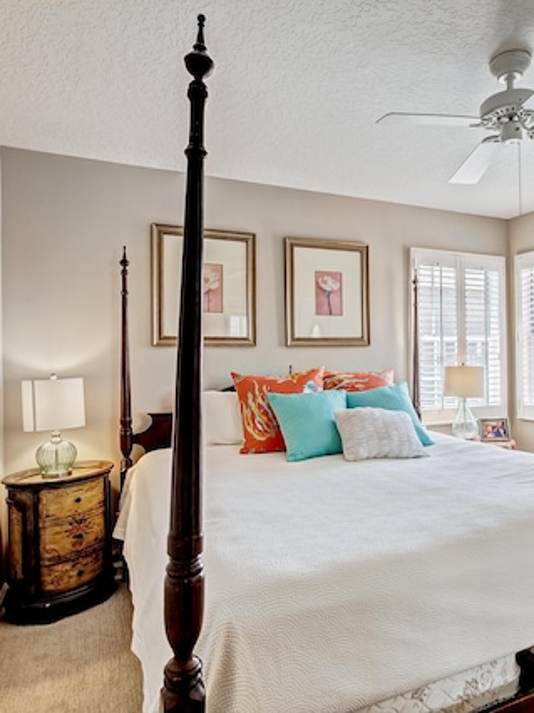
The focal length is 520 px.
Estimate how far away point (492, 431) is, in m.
4.543
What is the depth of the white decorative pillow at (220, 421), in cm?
325.4
